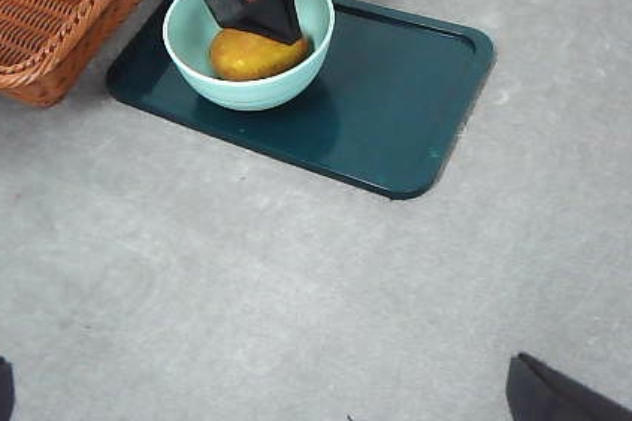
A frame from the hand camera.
What's the approach-axis offset to the dark tray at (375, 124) from the fingertips? A rough figure will do.
About 36 cm along the axis.
Alignment to the bowl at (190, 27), two components please: lateral and vertical. A rough figure will do.
Move the gripper 5 cm to the left and 2 cm up.
would 20 cm of forward travel leave the gripper short of the bowl
Return a boolean.
true
Compute the lateral displacement of the dark tray from the center of the fingertips. A rough figure will do.
It comes to 8 cm to the right.
